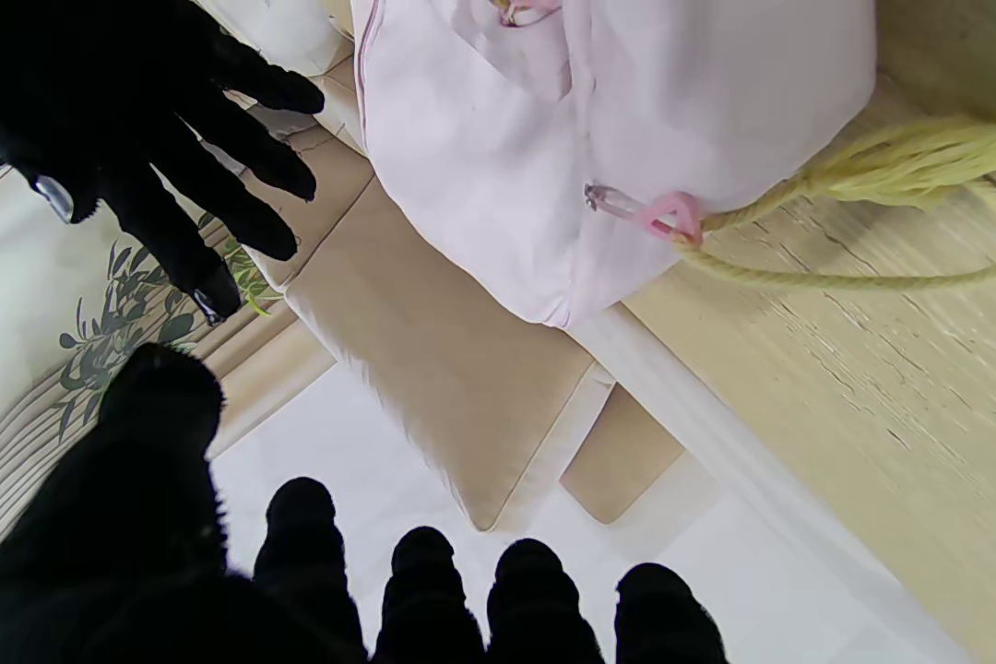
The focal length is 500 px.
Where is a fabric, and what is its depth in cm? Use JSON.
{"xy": [630, 450], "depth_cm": 50.5}
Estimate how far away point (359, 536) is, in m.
0.545
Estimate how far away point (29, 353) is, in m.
0.725
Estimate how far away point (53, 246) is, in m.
0.758
